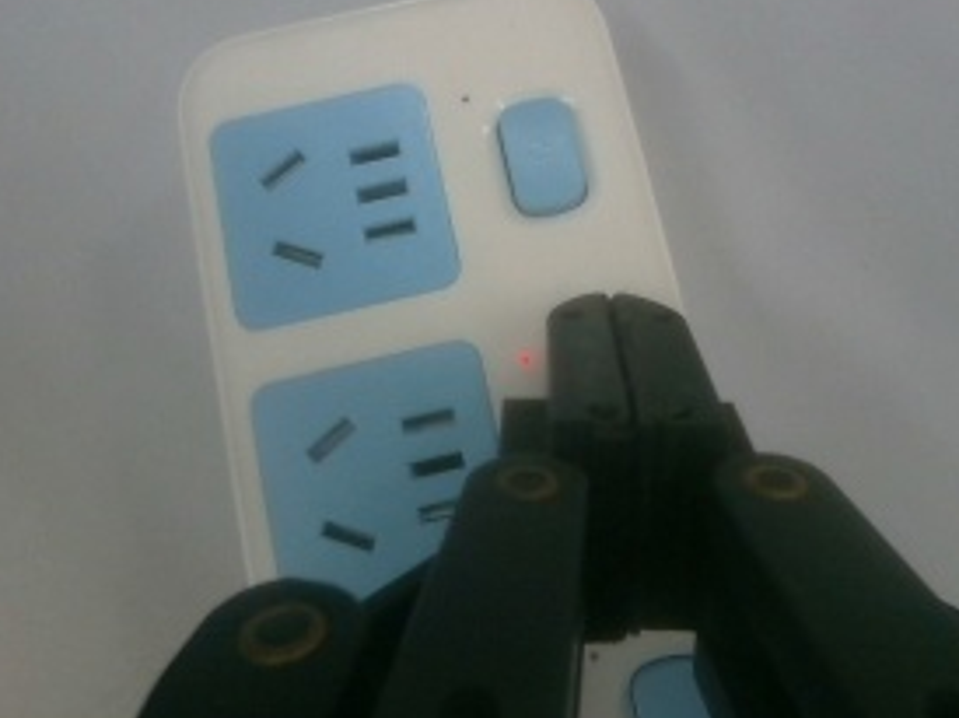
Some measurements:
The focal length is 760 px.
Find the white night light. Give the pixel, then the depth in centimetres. No white night light in view, so I can't say.
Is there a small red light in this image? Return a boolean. True
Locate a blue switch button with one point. column 544, row 155
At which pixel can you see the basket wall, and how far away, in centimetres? The camera can't see the basket wall from here.
